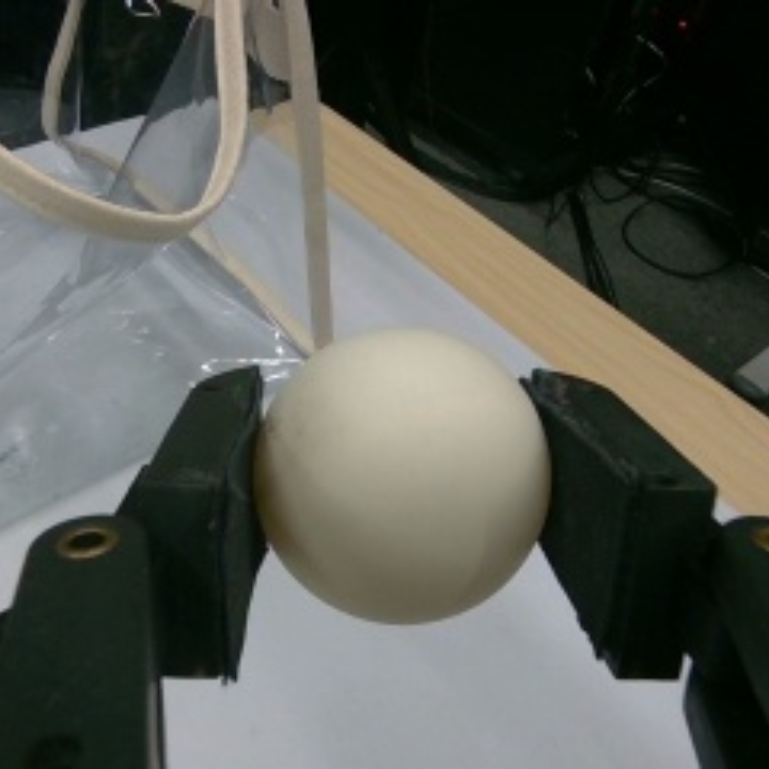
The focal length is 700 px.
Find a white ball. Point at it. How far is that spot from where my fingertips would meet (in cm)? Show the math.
Where the fingertips would meet: pixel (393, 424), depth ≈ 11.2 cm
White ball: pixel (402, 472), depth ≈ 8.2 cm
Ahead = object depth - fingertip depth = 8.2 - 11.2 = -3.0 cm
Right of the fingertips ≈ -0.1 cm
Down from the fingertips ≈ 0.4 cm
Straight-line distance = √(ahead² + right² + down²) = √((-3.0)² + (-0.1)² + 0.4²) = 3.0 cm
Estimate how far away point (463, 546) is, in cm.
8.2
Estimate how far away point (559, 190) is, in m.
1.639
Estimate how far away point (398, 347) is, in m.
0.092
